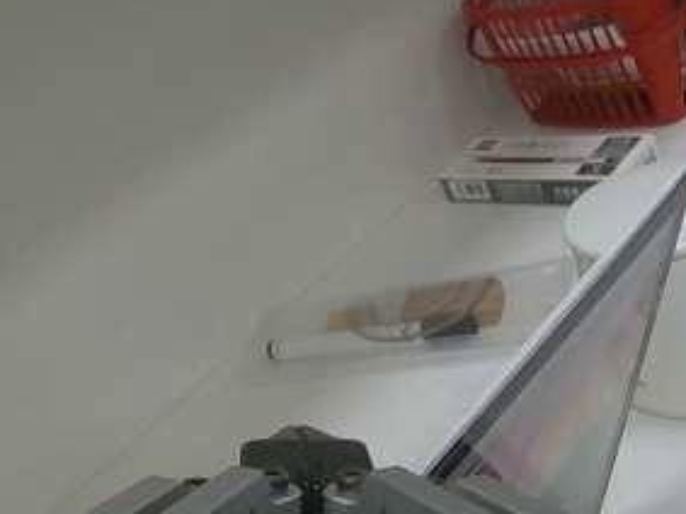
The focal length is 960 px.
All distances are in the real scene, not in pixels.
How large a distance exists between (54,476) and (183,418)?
9.1 centimetres

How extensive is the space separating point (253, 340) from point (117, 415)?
0.363ft

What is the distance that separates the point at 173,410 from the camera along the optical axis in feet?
2.106

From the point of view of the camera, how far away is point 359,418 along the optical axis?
0.562 metres

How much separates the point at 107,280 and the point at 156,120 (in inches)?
4.28

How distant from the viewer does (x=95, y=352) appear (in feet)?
1.981

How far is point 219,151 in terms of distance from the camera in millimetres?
649

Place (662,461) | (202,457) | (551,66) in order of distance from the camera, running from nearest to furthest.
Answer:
(662,461), (202,457), (551,66)

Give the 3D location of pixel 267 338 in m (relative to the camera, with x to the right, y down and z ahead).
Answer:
(-0.054, 0.056, 0.669)

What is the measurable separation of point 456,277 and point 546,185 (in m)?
0.091

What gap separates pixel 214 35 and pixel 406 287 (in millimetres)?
212

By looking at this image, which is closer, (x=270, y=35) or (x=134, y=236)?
(x=134, y=236)

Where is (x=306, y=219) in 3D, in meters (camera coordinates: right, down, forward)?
(-0.028, -0.028, 0.708)

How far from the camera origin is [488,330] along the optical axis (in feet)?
1.912

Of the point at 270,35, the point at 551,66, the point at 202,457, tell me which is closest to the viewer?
the point at 202,457

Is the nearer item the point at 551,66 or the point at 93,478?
the point at 93,478

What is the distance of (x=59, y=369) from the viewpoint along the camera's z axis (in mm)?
588

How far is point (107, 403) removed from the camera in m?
0.615

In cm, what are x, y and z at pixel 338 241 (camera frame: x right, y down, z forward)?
(-0.5, -1.2, 73.0)

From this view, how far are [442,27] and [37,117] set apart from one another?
1.172 feet

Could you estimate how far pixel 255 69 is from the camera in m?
0.661

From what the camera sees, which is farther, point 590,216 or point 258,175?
point 258,175

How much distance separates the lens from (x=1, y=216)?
55.1cm
